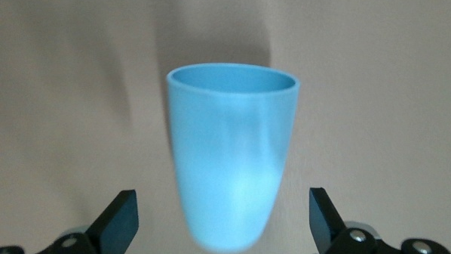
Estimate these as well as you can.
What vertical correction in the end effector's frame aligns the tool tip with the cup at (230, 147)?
Go 2.3 centimetres up.
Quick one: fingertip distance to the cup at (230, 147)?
It's 2.7 centimetres.
